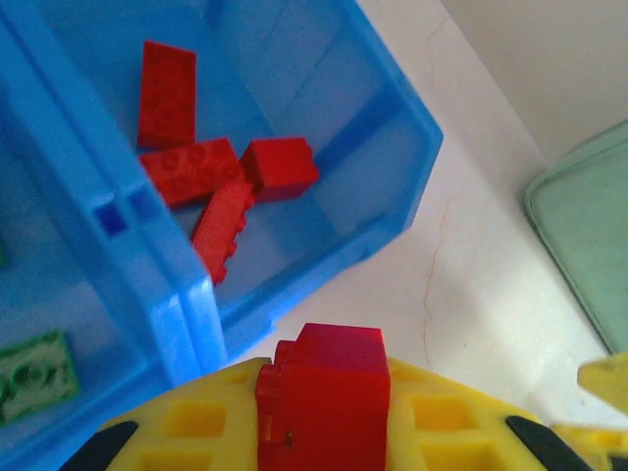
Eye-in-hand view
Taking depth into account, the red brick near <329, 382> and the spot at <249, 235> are 0.193 metres apart.
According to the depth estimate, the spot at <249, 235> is 0.253 metres from the camera.
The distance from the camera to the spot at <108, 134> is 0.123 metres.
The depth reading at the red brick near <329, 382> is 0.066 metres.
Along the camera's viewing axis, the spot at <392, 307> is 0.290 metres out.
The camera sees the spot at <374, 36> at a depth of 0.199 metres.
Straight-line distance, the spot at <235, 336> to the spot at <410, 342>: 0.158 metres.
